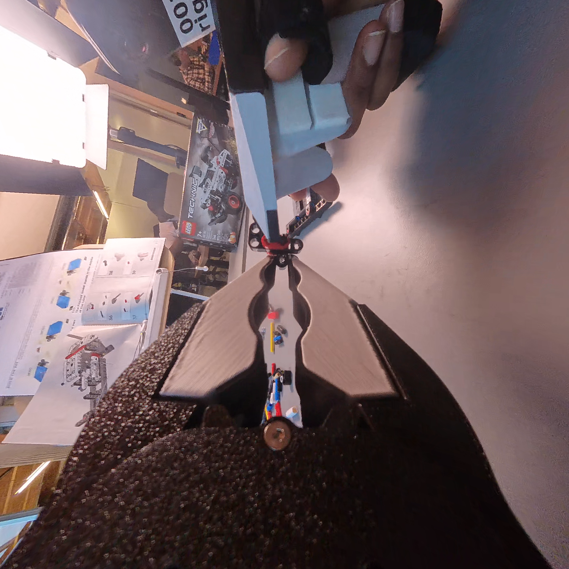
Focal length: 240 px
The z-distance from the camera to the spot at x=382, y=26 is 12.4 centimetres.
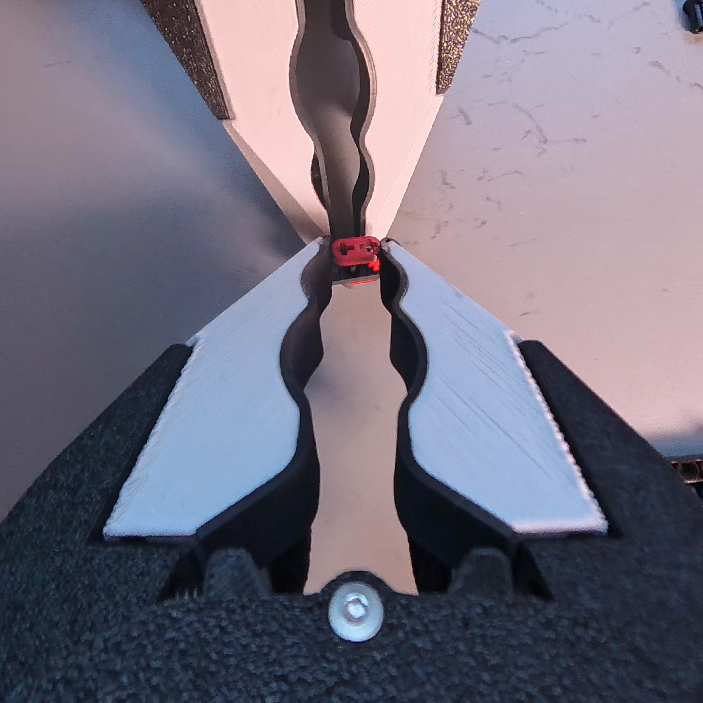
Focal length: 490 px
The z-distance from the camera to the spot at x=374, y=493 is 18.0 centimetres.
